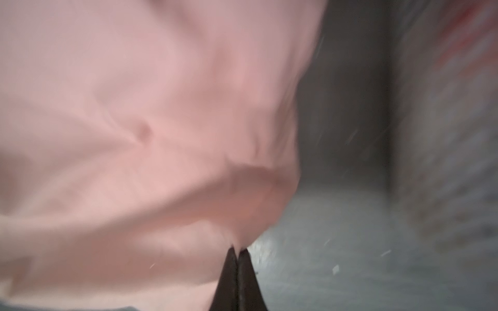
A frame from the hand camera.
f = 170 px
| three-part gripper move to the pink cloth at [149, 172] (cm) | 6.2 to the left; 2.3 up; 4.3 forward |
